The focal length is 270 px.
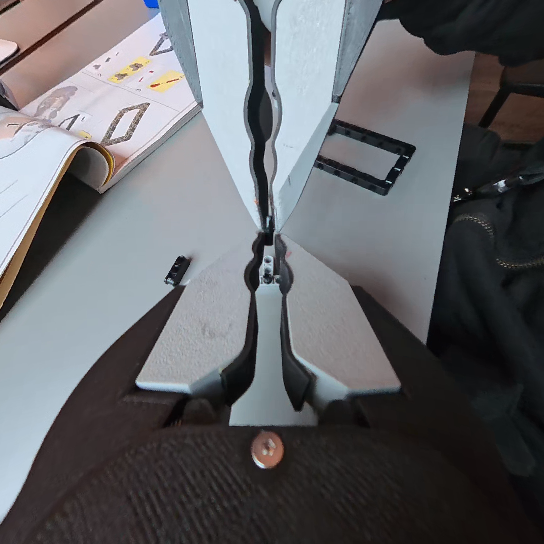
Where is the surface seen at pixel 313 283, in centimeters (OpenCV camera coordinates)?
(1.5, 0.4, 9.7)

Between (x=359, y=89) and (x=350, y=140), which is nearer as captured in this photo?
(x=350, y=140)

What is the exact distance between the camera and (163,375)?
68 mm

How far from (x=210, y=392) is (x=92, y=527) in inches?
1.14

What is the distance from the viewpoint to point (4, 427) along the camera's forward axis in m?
0.17

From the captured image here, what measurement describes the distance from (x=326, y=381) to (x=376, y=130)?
25.6 centimetres

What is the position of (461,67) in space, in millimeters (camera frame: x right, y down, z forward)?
(197, -214, 274)

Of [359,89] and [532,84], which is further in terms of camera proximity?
[532,84]

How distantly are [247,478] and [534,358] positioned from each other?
0.17m

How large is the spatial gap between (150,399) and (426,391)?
6.4 cm

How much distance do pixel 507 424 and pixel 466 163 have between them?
0.23 meters

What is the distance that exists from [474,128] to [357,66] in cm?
19.4

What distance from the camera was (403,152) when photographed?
0.23 meters

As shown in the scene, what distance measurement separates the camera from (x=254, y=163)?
125 mm

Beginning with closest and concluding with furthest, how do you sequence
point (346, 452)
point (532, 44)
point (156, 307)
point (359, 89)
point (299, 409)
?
point (346, 452) → point (156, 307) → point (299, 409) → point (532, 44) → point (359, 89)

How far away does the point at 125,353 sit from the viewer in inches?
2.85

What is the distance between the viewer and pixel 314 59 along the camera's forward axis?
0.327 ft

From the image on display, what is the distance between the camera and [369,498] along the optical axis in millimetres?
46

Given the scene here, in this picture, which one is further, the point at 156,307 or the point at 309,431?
the point at 156,307

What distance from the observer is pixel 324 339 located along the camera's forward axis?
0.252 ft

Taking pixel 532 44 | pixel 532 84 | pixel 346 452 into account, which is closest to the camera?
pixel 346 452

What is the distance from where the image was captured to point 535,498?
0.16m

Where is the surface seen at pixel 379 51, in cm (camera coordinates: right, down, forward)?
(12.3, -25.2, 29.9)
